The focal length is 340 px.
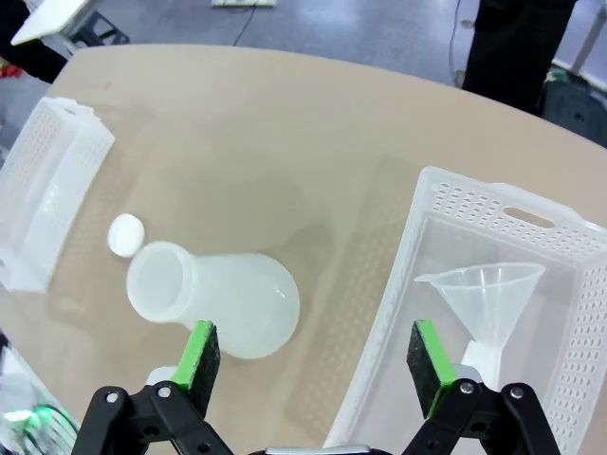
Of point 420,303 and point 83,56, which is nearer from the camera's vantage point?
point 420,303

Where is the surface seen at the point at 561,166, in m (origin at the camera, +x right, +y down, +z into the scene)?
(0.296, -0.079, 0.314)

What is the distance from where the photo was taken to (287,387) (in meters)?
0.315

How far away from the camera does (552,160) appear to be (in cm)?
31.8

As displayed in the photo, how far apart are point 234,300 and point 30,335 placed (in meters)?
0.449

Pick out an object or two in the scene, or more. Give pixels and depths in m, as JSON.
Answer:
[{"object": "funnel", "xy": [484, 289], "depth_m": 0.298}]

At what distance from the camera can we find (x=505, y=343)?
28.0 centimetres

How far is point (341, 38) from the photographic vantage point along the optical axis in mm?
1568

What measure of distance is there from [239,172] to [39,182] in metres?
0.430

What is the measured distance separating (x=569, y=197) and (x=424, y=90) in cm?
21.6

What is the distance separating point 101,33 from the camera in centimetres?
197.4

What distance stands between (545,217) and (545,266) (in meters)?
0.076

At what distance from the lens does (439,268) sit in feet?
1.039

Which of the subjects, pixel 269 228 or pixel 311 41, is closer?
pixel 269 228

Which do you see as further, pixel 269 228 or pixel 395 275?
pixel 269 228

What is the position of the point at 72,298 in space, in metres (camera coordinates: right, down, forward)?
(-0.335, 0.092, 0.403)

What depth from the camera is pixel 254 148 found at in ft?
1.308

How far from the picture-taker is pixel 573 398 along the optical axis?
212 millimetres
